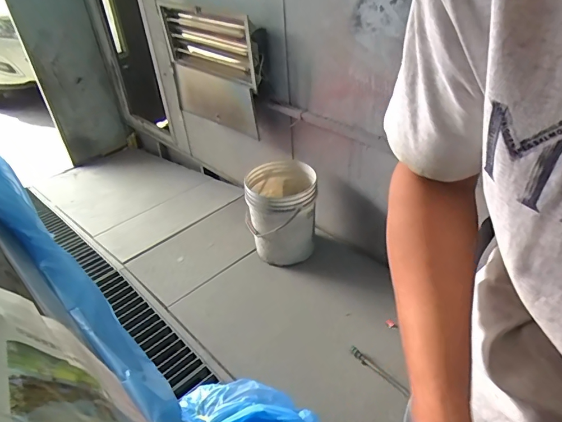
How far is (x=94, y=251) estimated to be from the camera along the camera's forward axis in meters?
1.96

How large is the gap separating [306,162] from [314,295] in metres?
0.55

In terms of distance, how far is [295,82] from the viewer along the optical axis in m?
1.74

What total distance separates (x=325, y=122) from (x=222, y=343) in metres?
0.93

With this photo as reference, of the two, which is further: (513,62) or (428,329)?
(428,329)

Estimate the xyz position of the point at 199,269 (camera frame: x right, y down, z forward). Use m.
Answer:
(-0.353, 0.254, 1.806)

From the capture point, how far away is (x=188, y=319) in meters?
1.57

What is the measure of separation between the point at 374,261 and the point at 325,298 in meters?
0.28

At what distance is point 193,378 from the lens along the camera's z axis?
54.08 inches

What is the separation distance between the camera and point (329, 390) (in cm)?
132.3

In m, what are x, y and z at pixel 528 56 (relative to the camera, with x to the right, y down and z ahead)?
(0.125, -0.078, 0.211)

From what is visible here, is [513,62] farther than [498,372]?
No

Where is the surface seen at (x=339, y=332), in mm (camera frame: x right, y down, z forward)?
(210, 438, 1505)

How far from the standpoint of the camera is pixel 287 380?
53.46 inches

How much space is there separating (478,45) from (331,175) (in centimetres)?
146.5

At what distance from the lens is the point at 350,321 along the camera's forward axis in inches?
60.56

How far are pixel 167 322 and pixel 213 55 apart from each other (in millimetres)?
1144

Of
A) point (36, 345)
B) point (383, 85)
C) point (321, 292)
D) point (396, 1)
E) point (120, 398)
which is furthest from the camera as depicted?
point (321, 292)

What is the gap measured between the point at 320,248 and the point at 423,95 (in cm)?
153.9

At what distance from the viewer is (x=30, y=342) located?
0.33m

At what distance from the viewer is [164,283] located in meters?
1.73

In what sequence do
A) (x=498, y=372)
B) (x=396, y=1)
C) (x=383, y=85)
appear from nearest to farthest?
1. (x=498, y=372)
2. (x=396, y=1)
3. (x=383, y=85)

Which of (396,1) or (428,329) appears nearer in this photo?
(428,329)
